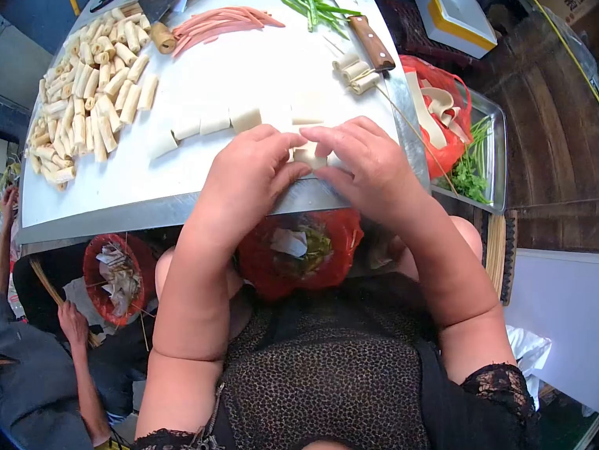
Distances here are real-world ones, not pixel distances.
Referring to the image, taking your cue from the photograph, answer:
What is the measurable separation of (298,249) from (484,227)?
55.7cm

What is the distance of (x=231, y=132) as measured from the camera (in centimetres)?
27.2

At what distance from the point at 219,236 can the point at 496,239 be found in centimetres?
75.2

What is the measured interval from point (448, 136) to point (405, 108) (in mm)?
299

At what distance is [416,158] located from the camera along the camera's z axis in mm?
280

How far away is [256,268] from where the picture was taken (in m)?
0.56

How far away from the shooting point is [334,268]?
574mm

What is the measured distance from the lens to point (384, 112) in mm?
281

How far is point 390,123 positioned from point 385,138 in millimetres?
86

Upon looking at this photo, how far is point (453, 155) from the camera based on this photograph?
486 millimetres

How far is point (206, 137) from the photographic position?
0.27m

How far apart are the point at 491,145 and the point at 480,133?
60 mm

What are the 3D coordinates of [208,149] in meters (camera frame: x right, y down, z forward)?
(-0.114, -0.093, 0.275)

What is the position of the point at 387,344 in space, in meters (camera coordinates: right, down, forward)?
(0.103, 0.141, 0.246)

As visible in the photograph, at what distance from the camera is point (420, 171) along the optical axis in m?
0.28

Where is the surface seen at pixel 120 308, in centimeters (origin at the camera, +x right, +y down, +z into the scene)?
(-51.6, 24.3, 52.1)

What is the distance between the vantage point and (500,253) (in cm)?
55.4

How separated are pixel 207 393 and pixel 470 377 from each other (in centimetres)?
29.0
